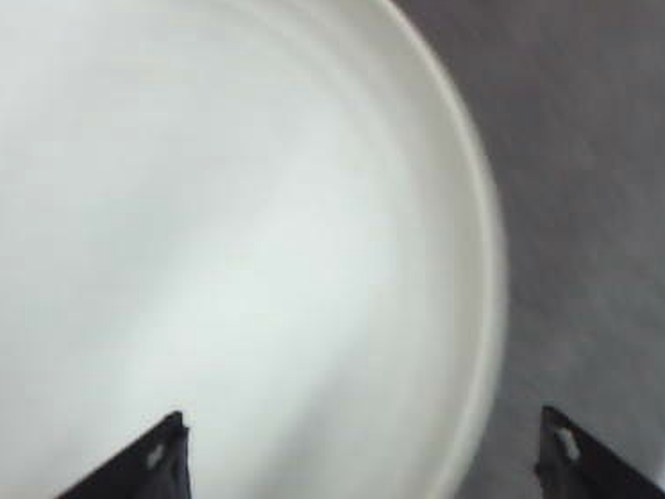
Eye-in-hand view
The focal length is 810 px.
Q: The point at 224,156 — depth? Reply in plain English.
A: Relative to the camera, the point at 224,156 sits at a depth of 226 millimetres.
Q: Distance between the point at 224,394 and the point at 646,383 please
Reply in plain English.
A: distance from the point at 224,394 to the point at 646,383 is roughly 112 millimetres
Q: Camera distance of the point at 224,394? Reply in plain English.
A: The point at 224,394 lies at roughly 215 millimetres from the camera.
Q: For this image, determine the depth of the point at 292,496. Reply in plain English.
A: From where the picture was taken, the point at 292,496 is about 210 millimetres away.
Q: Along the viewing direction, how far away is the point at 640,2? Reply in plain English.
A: The estimated depth of the point at 640,2 from the camera is 233 millimetres.
